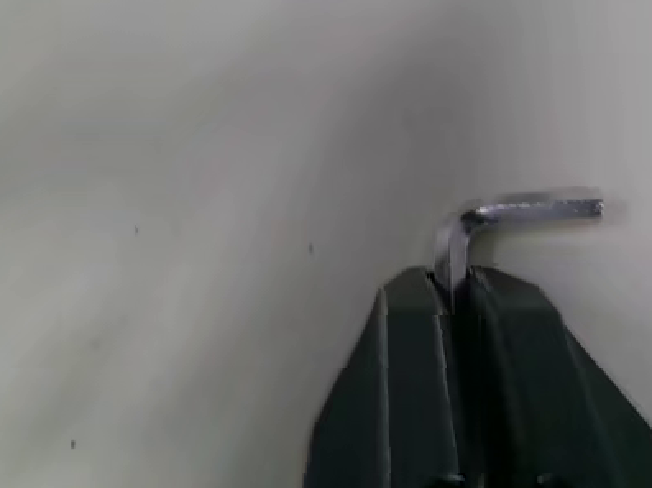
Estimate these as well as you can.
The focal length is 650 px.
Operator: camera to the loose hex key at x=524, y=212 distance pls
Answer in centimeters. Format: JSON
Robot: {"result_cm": 10.1}
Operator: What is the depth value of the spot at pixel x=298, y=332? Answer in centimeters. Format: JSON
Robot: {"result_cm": 10.0}
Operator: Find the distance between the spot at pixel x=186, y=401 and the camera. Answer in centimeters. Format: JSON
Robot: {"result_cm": 9.9}
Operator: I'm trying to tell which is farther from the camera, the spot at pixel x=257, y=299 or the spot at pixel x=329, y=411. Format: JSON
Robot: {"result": "spot at pixel x=257, y=299"}
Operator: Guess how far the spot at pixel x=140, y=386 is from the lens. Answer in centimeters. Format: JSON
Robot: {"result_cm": 10.1}
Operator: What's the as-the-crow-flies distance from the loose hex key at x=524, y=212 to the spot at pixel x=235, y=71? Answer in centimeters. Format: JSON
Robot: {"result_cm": 5.6}
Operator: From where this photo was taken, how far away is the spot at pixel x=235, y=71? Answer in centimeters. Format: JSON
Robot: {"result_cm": 11.6}
